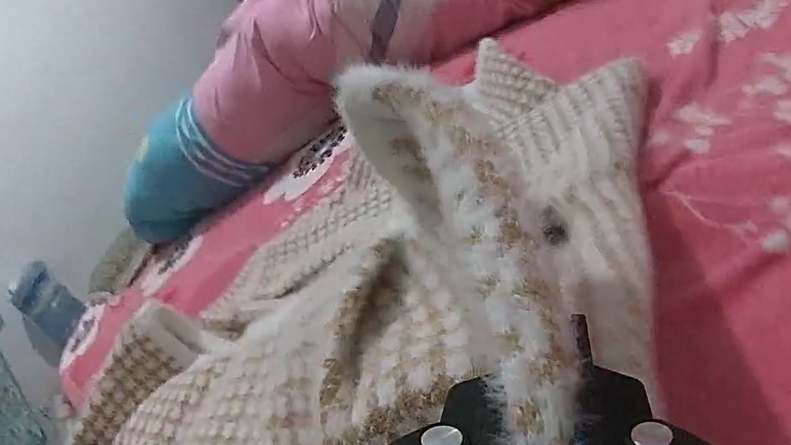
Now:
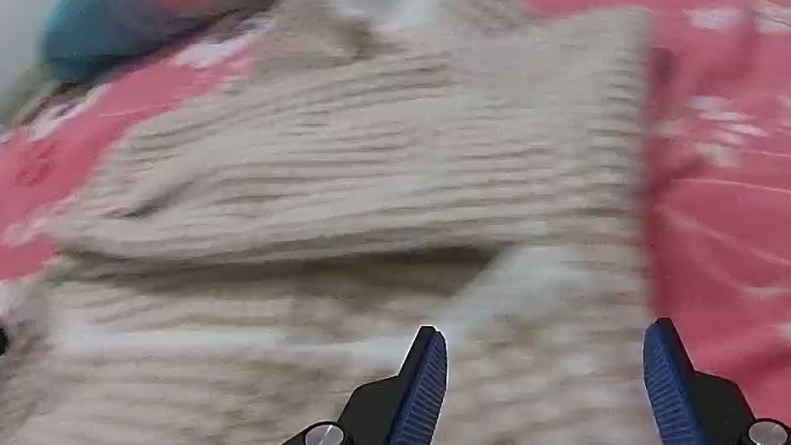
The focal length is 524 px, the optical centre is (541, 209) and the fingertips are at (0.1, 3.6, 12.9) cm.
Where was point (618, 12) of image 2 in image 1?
[615, 61]
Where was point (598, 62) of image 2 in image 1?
[600, 106]
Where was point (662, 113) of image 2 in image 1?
[655, 128]
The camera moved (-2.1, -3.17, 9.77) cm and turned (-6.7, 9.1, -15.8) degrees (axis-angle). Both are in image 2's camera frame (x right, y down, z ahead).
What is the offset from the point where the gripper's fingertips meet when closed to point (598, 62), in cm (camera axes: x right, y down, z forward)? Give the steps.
In image 1: (600, 106)
Lens distortion: small
With the camera's turn undone = (600, 106) rotated by (6.7, -9.1, 15.8) degrees = (553, 52)
Disparity in x = 553 - 598 = -45 px
Pixels from centre = 553 - 541 = 12 px
Depth = (focal length × move right - pixels from centre × move ahead) / disparity = (524 × (-2.1) - 12 × 9.77) / (-45) = (-1100.4 - 117.24) / (-45) = -1217.64 / (-45) = 27.1 cm
Right of the camera ≈ 3.1 cm
Down from the camera ≈ -7.9 cm
Offset = (right, down, depth) - fingertips = (3.1, -7.9, 27.1) - (0.1, 3.6, 12.9) = (3.0, -11.5, 14.2) cm
Would the fingertips close on that exact spot? no
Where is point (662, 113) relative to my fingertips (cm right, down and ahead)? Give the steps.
In image 1: (655, 128)
Lens distortion: small
With the camera's turn undone = (655, 128) rotated by (6.7, -9.1, 15.8) degrees = (598, 90)
Disparity in x = 598 - 662 = -64 px
Pixels from centre = 598 - 541 = 57 px
Depth = (focal length × move right - pixels from centre × move ahead) / disparity = (524 × (-2.1) - 57 × 9.77) / (-64) = (-1100.4 - 556.89) / (-64) = -1657.29 / (-64) = 25.9 cm
Right of the camera ≈ 6.2 cm
Down from the camera ≈ -4.9 cm
Offset = (right, down, depth) - fingertips = (6.2, -4.9, 25.9) - (0.1, 3.6, 12.9) = (6.1, -8.5, 13.0) cm
Would the fingertips close on that exact spot? no
